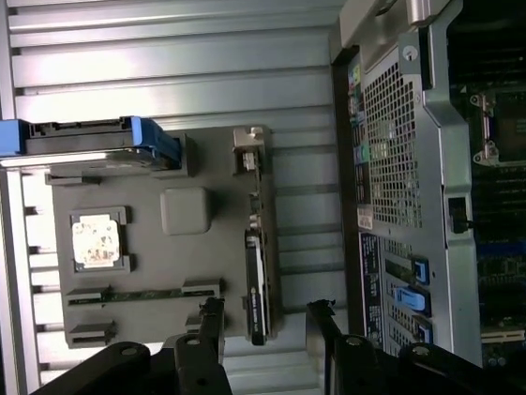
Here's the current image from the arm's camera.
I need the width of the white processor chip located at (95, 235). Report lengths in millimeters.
The white processor chip located at (95, 235): about 44 millimeters.
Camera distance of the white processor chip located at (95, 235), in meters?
Estimated at 0.346 meters.
